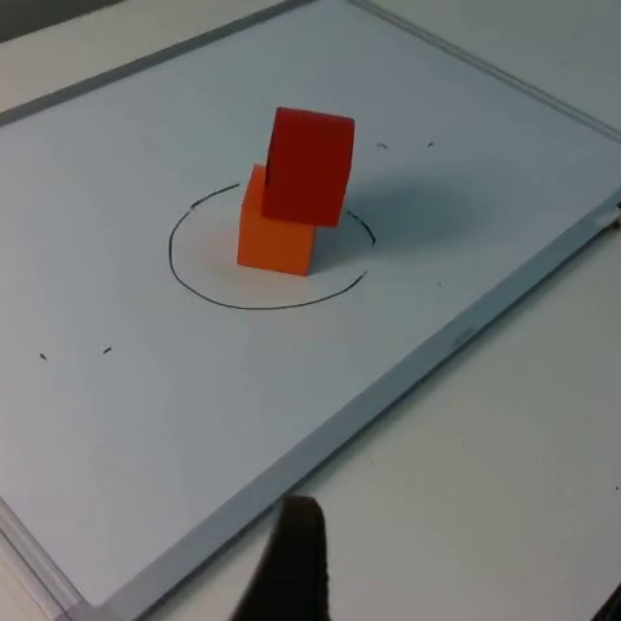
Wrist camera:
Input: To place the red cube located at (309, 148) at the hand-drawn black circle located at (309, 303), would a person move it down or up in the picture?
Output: down
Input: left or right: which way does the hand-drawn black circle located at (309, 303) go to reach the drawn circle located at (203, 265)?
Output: left
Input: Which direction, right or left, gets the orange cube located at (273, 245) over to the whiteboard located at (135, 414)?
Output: left
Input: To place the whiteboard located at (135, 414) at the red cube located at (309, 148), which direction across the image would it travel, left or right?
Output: right
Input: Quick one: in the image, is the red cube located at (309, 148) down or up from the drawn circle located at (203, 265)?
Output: up
